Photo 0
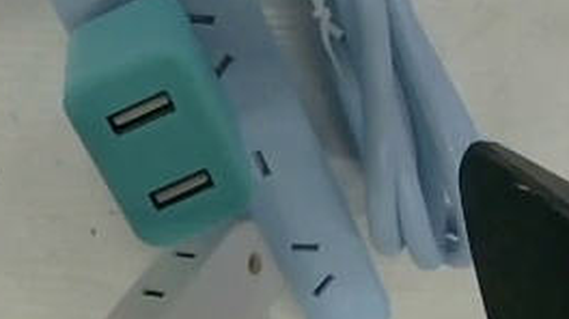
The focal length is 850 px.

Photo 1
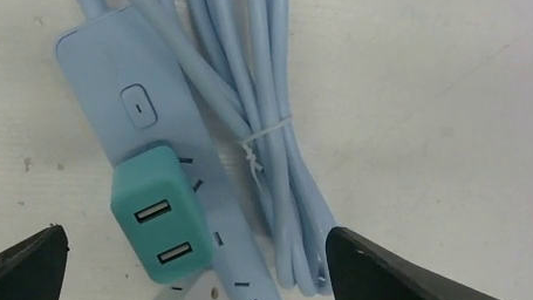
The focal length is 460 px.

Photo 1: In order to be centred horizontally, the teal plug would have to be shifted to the right.
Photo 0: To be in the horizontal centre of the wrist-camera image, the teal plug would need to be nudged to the right.
